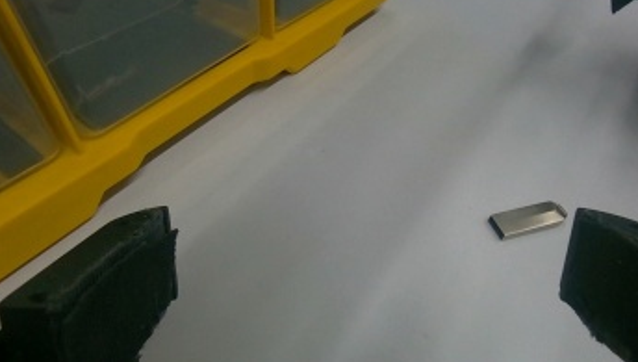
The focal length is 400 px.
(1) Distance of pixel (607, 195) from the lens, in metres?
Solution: 0.208
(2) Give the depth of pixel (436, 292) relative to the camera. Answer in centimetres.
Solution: 16.4
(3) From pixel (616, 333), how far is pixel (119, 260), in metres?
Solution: 0.091
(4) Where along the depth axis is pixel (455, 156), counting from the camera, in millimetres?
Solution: 219
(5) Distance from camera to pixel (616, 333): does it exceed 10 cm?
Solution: no
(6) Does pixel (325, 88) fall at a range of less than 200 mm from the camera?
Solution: no
